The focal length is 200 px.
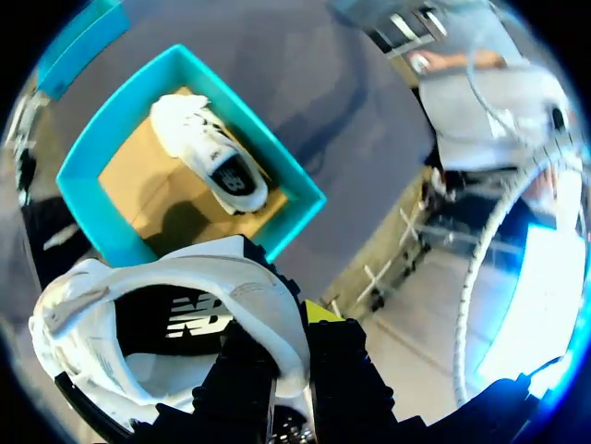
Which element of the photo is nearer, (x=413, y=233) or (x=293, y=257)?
(x=293, y=257)

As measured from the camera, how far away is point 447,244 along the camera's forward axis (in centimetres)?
147.2

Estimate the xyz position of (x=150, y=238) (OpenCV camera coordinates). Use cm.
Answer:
(-29.1, 2.3, 31.7)

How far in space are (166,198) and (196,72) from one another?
24.0 centimetres

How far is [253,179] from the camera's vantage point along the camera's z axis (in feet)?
1.006

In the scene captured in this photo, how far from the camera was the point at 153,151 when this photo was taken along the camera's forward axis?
0.295 meters

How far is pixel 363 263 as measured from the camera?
1520 mm

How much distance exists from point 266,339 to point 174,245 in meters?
0.353

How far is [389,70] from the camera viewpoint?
466 millimetres

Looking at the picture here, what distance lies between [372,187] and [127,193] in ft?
1.929

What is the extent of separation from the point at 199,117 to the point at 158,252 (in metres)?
0.271

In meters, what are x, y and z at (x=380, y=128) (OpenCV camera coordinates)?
(0.254, -0.287, 0.477)

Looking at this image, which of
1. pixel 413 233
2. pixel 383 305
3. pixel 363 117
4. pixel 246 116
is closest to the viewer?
pixel 246 116

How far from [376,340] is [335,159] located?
1482mm

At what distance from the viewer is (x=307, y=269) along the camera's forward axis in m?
0.459

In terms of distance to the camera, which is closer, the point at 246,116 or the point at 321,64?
the point at 246,116

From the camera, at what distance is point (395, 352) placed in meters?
1.065

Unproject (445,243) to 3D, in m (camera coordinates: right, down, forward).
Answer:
(1.488, 0.167, 1.491)

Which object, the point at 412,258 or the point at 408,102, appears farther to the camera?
the point at 412,258

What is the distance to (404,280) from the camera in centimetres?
165.6

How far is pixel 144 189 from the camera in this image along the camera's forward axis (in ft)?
0.985

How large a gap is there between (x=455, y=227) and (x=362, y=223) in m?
1.705

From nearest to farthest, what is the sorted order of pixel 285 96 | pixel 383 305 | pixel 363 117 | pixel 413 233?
pixel 285 96, pixel 363 117, pixel 383 305, pixel 413 233
